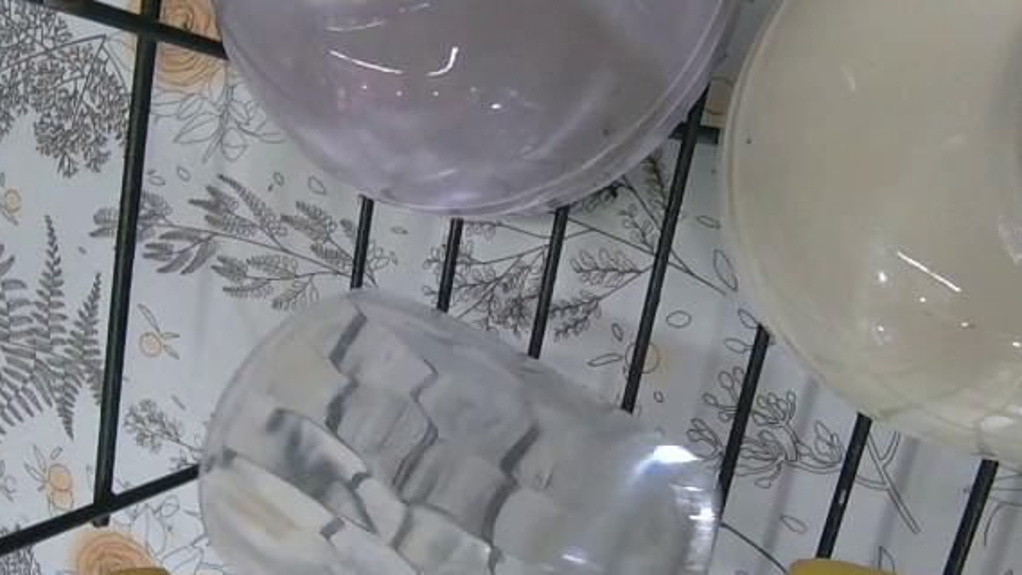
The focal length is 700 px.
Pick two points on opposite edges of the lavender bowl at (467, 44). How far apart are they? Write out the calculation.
True size ≈ 9.4 cm
Opposite edges: (230, 59), (715, 59)
Size in pixels = 715 − 230 = 485 px
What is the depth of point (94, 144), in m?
0.231
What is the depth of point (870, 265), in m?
0.107
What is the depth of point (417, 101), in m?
0.117
